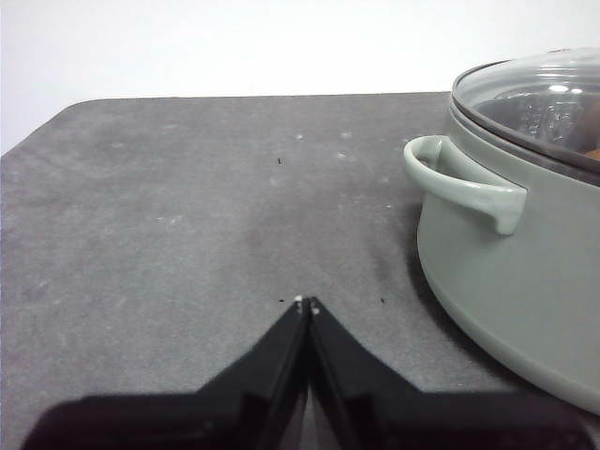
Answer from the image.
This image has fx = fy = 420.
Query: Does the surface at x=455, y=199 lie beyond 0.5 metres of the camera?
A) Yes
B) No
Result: B
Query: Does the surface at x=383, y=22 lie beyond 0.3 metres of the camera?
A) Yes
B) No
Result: A
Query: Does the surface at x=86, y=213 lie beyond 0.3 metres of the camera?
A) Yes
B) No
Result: A
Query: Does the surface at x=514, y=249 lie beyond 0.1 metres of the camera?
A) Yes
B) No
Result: A
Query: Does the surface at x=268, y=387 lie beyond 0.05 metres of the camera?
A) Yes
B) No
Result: A
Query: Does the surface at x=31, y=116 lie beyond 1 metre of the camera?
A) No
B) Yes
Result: A
